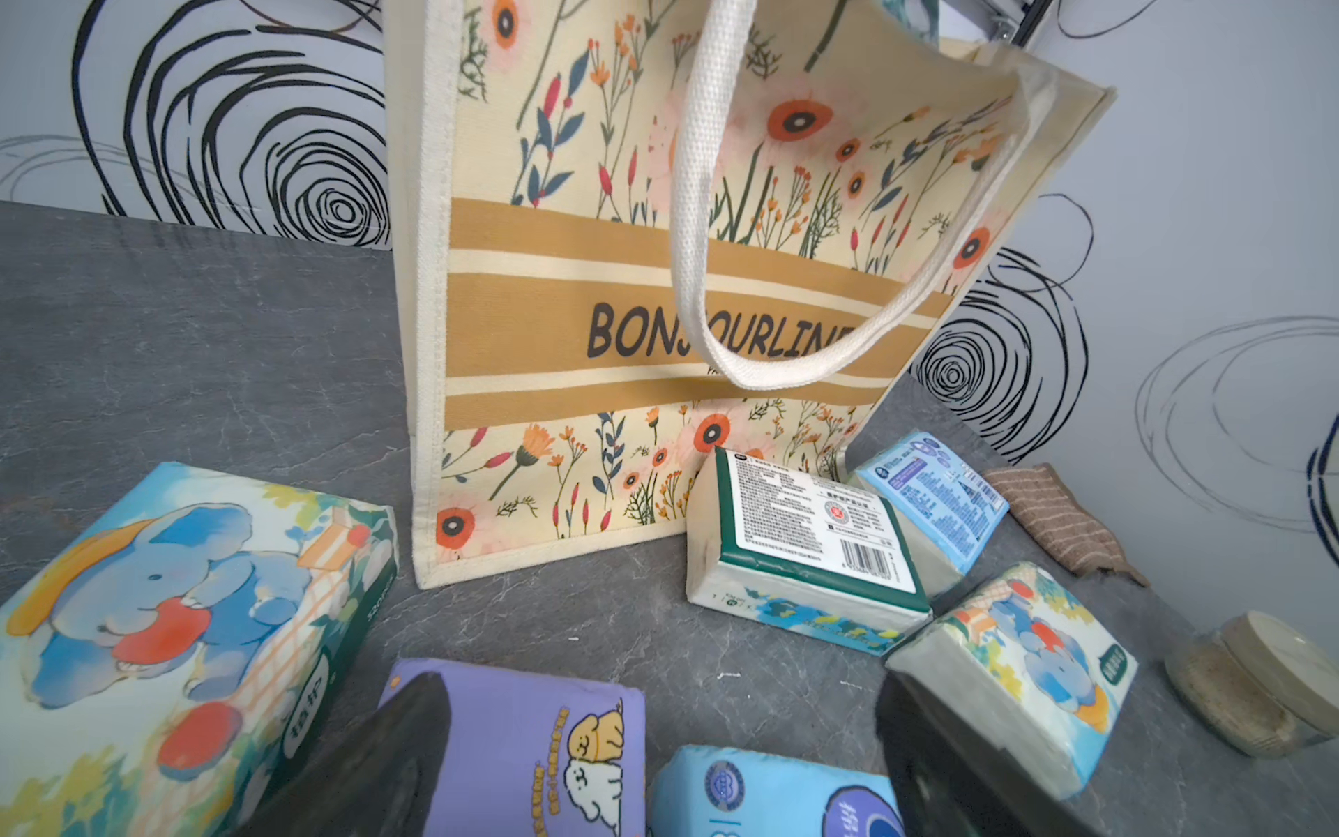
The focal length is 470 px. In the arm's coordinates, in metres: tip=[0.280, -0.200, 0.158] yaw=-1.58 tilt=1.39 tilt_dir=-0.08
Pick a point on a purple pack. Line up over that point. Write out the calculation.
Purple pack: at (546, 745)
Where the gripper would land: (560, 828)
Error right in the picture ~ -0.008 m
Error up in the picture ~ 0.021 m
Picture right, in the arm's axes = (cos(yaw), sin(yaw)) = (cos(-1.58), sin(-1.58)) = (-0.009, -1.000)
Picture up, in the arm's axes = (-sin(yaw), cos(yaw)) = (1.000, -0.009)
Move = error right * picture right + error up * picture up = -0.008 * (-0.009, -1.000) + 0.021 * (1.000, -0.009) = (0.021, 0.008) m
Target = tip + move = (0.280, -0.200) + (0.021, 0.008) = (0.301, -0.192) m
Distance to move = sqrt(0.021**2 + 0.008**2) = 0.022 m
Lined up to begin with (within 0.02 m)? 0.022 >= 0.02, so no
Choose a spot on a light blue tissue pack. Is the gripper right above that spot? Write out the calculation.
Light blue tissue pack: at (722, 792)
Where the gripper would land: (560, 828)
Error right in the picture ~ 0.060 m
Error up in the picture ~ 0.015 m
Picture right, in the arm's axes = (cos(yaw), sin(yaw)) = (cos(-1.58), sin(-1.58)) = (-0.009, -1.000)
Picture up, in the arm's axes = (-sin(yaw), cos(yaw)) = (1.000, -0.009)
Move = error right * picture right + error up * picture up = 0.060 * (-0.009, -1.000) + 0.015 * (1.000, -0.009) = (0.014, -0.060) m
Target = tip + move = (0.280, -0.200) + (0.014, -0.060) = (0.294, -0.260) m
Distance to move = sqrt(0.014**2 + (-0.060)**2) = 0.062 m
Lined up (within 0.02 m)? 0.062 >= 0.02, so no
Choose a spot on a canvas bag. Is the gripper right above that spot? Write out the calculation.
Canvas bag: at (848, 158)
Where the gripper would land: (560, 828)
Error right in the picture ~ 0.079 m
Error up in the picture ~ 0.243 m
Picture right, in the arm's axes = (cos(yaw), sin(yaw)) = (cos(-1.58), sin(-1.58)) = (-0.009, -1.000)
Picture up, in the arm's axes = (-sin(yaw), cos(yaw)) = (1.000, -0.009)
Move = error right * picture right + error up * picture up = 0.079 * (-0.009, -1.000) + 0.243 * (1.000, -0.009) = (0.242, -0.081) m
Target = tip + move = (0.280, -0.200) + (0.242, -0.081) = (0.522, -0.281) m
Distance to move = sqrt(0.242**2 + (-0.081)**2) = 0.255 m
Lined up (within 0.02 m)? 0.255 >= 0.02, so no
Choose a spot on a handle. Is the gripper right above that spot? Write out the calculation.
Handle: at (732, 364)
Where the gripper would land: (560, 828)
Error right in the picture ~ 0.044 m
Error up in the picture ~ 0.167 m
Picture right, in the arm's axes = (cos(yaw), sin(yaw)) = (cos(-1.58), sin(-1.58)) = (-0.009, -1.000)
Picture up, in the arm's axes = (-sin(yaw), cos(yaw)) = (1.000, -0.009)
Move = error right * picture right + error up * picture up = 0.044 * (-0.009, -1.000) + 0.167 * (1.000, -0.009) = (0.167, -0.046) m
Target = tip + move = (0.280, -0.200) + (0.167, -0.046) = (0.447, -0.246) m
Distance to move = sqrt(0.167**2 + (-0.046)**2) = 0.173 m
Lined up (within 0.02 m)? 0.173 >= 0.02, so no
